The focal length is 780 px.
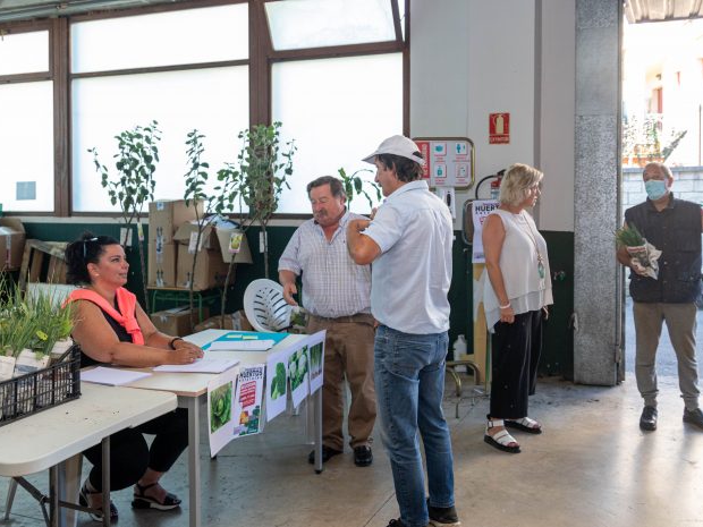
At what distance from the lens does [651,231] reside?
4505 millimetres

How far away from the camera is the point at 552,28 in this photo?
5662mm

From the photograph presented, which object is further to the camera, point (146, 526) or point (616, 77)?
point (616, 77)

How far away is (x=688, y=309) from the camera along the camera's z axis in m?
4.39

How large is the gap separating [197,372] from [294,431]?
5.85 ft

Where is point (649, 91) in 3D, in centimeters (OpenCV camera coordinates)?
(737, -428, 1973)

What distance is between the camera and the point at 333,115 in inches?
253

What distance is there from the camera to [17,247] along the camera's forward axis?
23.6 ft

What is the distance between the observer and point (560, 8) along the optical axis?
564cm

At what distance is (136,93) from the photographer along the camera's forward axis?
7054mm

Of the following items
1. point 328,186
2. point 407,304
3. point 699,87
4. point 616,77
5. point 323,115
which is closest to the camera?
point 407,304

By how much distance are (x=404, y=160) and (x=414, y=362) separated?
0.75 meters

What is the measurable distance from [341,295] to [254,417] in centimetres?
92

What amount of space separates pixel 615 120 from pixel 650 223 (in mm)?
1223

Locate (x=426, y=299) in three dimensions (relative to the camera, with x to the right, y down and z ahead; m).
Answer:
(0.27, 0.13, 2.84)

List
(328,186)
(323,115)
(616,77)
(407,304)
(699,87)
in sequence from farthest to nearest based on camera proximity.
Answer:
(699,87)
(323,115)
(616,77)
(328,186)
(407,304)

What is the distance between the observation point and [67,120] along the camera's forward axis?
7229mm

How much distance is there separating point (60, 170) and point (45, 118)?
1.89 feet

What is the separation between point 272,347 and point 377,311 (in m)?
0.69

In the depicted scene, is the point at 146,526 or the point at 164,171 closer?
the point at 146,526

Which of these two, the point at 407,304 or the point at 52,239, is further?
the point at 52,239

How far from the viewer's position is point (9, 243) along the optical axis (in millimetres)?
7073

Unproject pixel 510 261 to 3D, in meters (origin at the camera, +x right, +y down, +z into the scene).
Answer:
(0.81, -0.01, 4.01)
